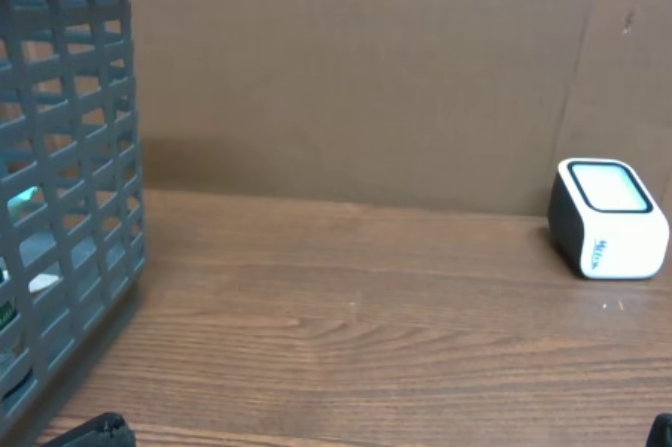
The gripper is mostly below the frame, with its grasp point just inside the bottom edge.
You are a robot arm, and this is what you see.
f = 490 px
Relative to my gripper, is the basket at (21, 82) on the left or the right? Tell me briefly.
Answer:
The basket at (21, 82) lies to the gripper's left.
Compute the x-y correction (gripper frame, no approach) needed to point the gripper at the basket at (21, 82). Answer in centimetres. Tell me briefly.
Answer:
Move the gripper 17.1 cm left and 5.2 cm up.
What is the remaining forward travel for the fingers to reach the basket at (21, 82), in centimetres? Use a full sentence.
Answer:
Along where the gripper points, the separation between its tips and the basket at (21, 82) is 17.1 cm.
